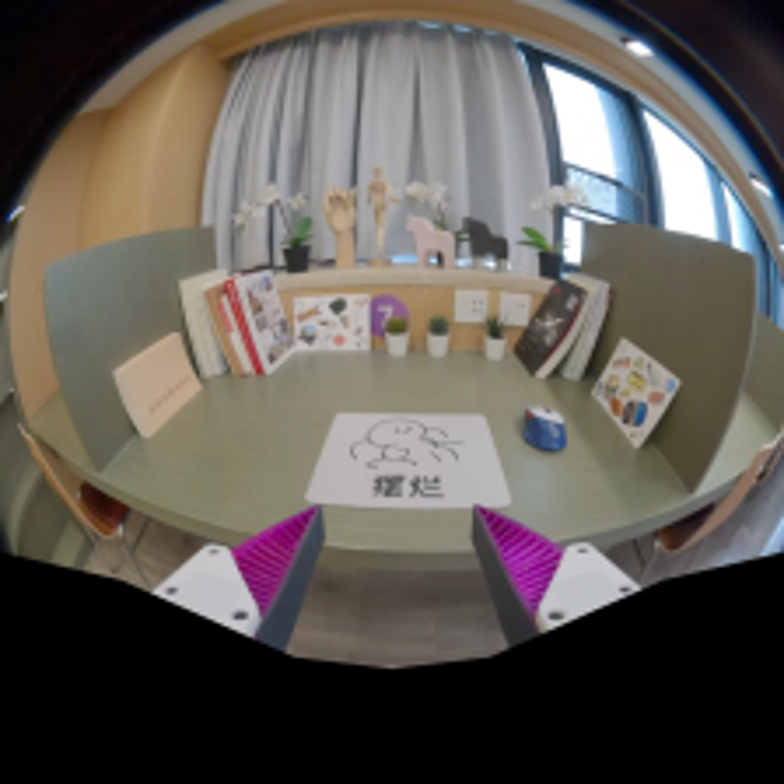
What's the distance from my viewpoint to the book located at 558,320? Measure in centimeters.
62.9 cm
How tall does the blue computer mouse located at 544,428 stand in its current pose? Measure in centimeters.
4.1 cm
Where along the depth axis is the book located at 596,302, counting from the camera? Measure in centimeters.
55.1 cm
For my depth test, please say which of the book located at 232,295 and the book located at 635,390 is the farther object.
the book located at 232,295
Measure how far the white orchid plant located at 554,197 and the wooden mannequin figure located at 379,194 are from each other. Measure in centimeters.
50.8 cm
